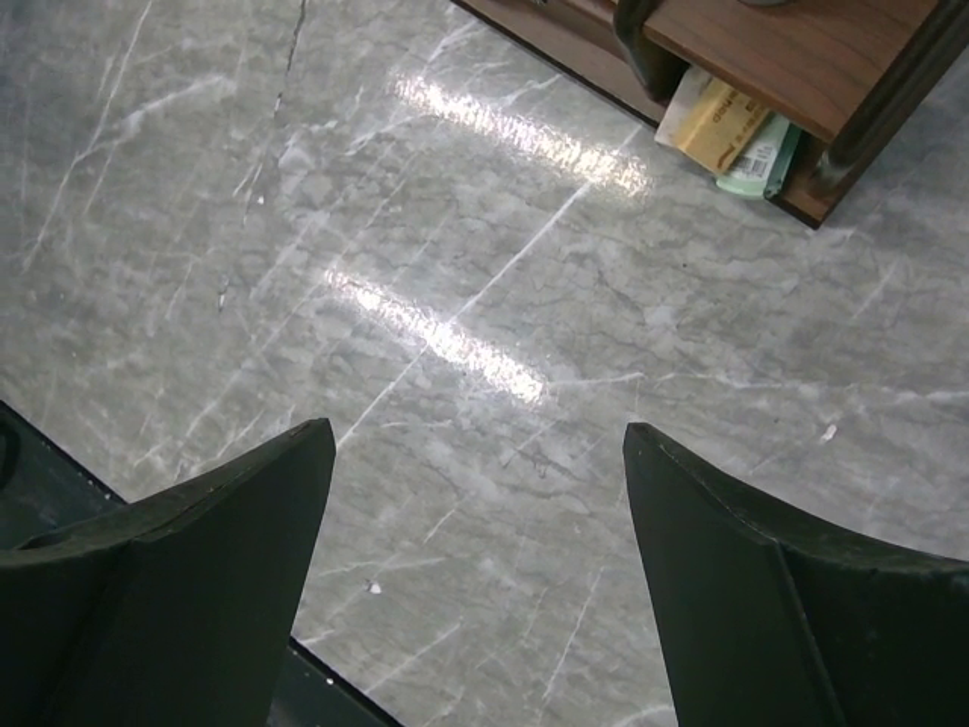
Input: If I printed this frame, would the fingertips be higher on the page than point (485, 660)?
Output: yes
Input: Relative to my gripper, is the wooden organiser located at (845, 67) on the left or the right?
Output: right
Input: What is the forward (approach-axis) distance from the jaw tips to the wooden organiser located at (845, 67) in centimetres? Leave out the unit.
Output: 8.6
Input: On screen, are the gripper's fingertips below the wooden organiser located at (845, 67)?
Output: yes
